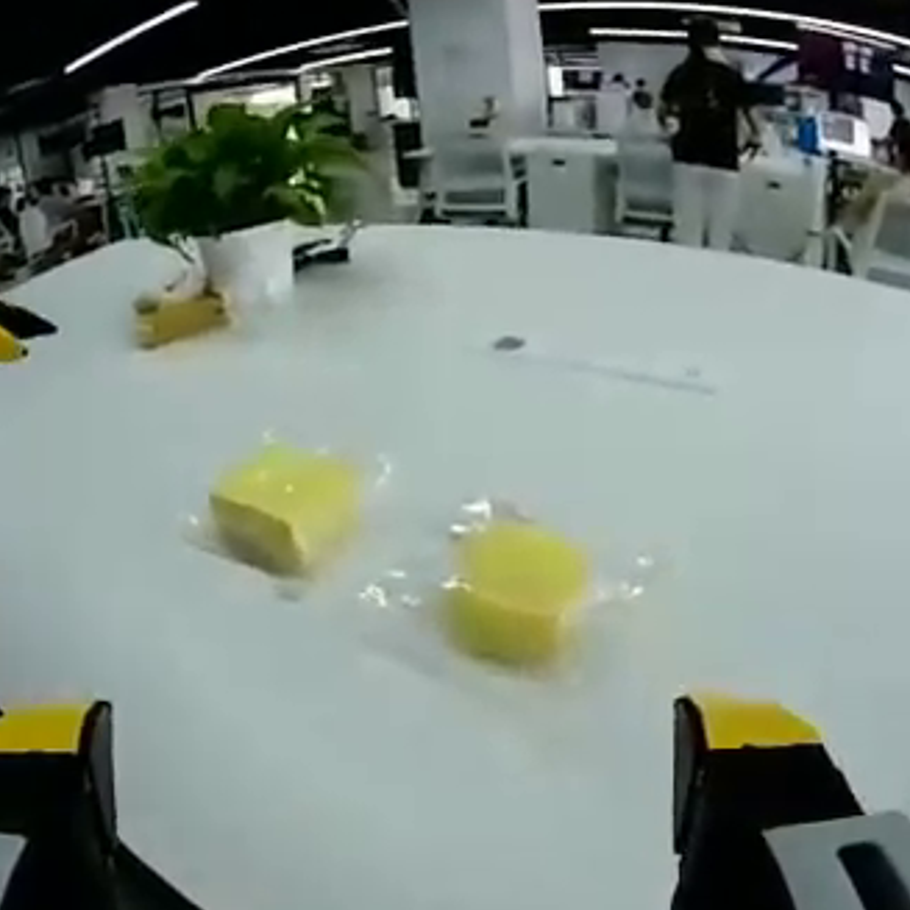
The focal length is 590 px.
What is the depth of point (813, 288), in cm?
76.1
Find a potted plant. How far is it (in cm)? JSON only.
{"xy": [249, 168], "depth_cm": 76.8}
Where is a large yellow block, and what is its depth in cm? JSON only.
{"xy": [290, 502], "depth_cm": 38.5}
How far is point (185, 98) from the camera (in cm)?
513.6
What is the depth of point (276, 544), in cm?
39.0
